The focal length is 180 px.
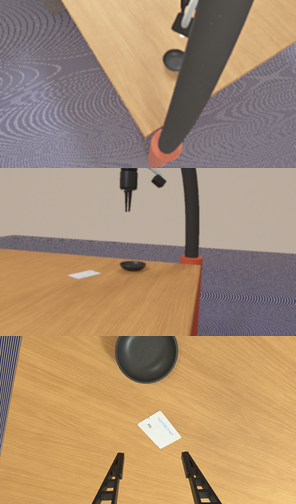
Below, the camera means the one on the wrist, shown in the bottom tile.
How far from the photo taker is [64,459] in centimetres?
40.3

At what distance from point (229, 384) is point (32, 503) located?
0.56m

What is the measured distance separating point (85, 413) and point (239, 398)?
0.938 ft

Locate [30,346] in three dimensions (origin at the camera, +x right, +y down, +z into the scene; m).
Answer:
(-0.170, -0.105, 0.264)

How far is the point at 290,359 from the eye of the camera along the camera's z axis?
30.4 cm

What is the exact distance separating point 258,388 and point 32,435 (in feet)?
1.43

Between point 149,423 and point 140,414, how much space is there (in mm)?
29

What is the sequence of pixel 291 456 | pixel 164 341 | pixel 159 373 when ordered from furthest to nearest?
pixel 291 456, pixel 159 373, pixel 164 341

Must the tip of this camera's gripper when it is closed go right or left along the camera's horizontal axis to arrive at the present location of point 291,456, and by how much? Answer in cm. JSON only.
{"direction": "right", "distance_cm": 35.0}

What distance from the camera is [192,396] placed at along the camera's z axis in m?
0.33

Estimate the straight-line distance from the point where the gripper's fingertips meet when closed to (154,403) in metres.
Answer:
0.21

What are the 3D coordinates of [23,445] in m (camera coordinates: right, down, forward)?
(-0.251, 0.051, 0.371)

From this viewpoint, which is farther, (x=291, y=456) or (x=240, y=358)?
(x=291, y=456)

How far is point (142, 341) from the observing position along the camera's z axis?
26.7 centimetres

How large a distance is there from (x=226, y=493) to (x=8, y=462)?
56.0cm

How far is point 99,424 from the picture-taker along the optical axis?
353 mm

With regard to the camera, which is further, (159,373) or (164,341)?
(159,373)

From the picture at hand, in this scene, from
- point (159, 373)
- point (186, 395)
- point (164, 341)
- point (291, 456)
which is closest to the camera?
point (164, 341)

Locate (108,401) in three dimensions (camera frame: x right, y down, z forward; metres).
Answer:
(-0.071, -0.033, 0.326)

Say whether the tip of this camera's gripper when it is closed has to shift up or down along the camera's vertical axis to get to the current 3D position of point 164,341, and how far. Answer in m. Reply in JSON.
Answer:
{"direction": "up", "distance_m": 0.139}

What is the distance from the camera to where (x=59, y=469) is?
42.0 centimetres

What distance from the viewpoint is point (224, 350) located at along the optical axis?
287 millimetres

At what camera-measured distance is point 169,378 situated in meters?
0.31

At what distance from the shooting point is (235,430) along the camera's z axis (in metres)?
0.39

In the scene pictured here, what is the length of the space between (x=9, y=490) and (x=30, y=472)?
0.09 m

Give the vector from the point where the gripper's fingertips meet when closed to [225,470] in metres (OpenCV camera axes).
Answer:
(0.192, 0.102, 0.334)

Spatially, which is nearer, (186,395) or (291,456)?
(186,395)
